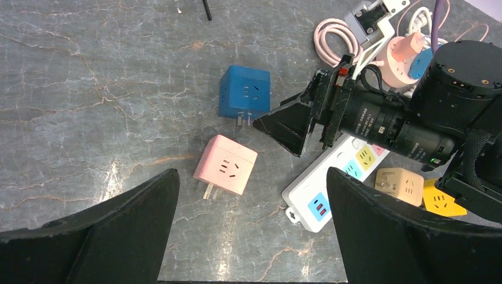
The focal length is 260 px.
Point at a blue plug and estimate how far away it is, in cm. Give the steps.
Location: (244, 82)
Endpoints: (243, 119), (246, 67)
Span in the image = sqrt((246 - 243)^2 + (119 - 67)^2) = 52 px
True span: about 7.4 cm
Distance = focal length * true span / span in the image = 260 * 7.4 / 52 = 37.0 cm
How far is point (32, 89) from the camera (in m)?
0.303
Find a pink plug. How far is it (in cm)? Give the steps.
Location: (398, 53)
Endpoints: (396, 36), (411, 84)
Span in the image = sqrt((411 - 396)^2 + (84 - 36)^2) = 50 px
True span: about 9.9 cm
Distance = focal length * true span / span in the image = 260 * 9.9 / 50 = 51.5 cm
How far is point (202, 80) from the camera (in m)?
0.382
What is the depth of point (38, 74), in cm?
30.7
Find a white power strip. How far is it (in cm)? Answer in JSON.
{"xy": [354, 156], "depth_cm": 43.1}
